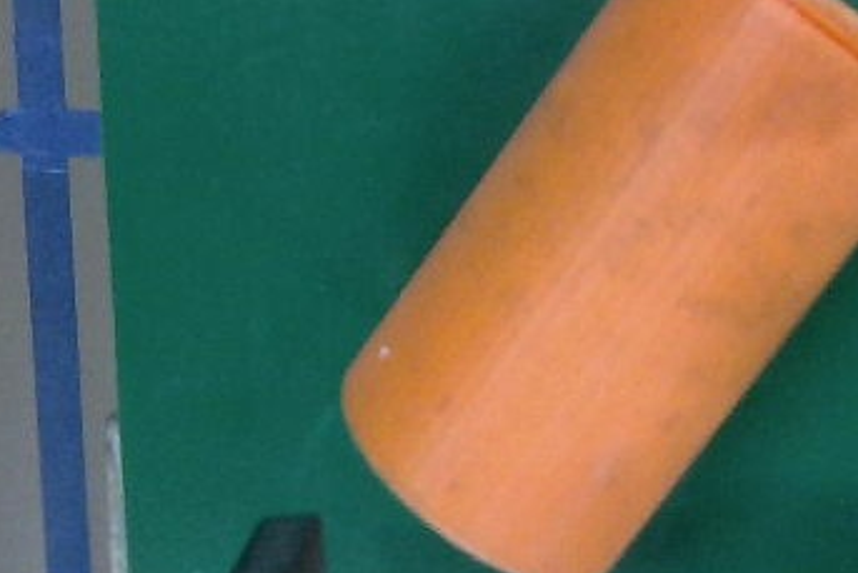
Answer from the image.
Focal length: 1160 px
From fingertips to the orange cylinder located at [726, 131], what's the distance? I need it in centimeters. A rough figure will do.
It measures 6 centimeters.

